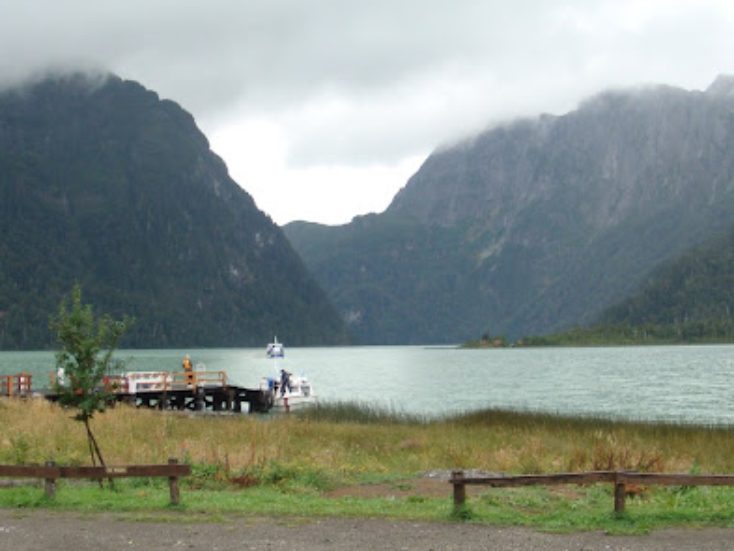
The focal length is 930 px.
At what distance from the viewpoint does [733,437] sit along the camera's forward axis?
33.7 meters

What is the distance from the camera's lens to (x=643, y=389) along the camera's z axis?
72.0 metres

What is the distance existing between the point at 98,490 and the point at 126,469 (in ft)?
9.04

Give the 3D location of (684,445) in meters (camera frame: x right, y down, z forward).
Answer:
(10.69, 5.75, 31.56)

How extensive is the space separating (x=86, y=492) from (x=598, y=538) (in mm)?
10350

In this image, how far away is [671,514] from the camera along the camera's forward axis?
611 inches

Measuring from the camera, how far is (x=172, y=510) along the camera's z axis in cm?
1651

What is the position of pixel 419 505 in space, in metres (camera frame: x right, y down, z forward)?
(0.97, 4.27, 17.21)

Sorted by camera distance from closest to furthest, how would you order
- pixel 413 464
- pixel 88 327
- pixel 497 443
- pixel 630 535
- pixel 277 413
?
pixel 630 535
pixel 88 327
pixel 413 464
pixel 497 443
pixel 277 413

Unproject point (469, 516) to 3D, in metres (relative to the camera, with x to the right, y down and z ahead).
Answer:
(1.73, 4.08, 15.70)

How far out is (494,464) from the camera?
26.0m

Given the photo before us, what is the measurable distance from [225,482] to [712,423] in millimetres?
28163

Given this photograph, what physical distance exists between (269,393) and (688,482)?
49054 millimetres

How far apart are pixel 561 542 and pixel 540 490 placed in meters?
6.20

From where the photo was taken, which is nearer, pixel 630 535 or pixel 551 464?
pixel 630 535

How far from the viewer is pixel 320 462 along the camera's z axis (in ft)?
82.2

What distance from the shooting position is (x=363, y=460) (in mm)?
27490

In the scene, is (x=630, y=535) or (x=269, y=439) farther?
(x=269, y=439)

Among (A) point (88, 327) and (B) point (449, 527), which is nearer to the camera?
(B) point (449, 527)

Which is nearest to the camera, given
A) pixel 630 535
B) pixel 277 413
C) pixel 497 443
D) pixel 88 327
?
pixel 630 535

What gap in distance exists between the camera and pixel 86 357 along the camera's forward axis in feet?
69.6

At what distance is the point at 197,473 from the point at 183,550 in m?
8.31

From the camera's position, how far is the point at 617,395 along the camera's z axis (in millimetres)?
66404
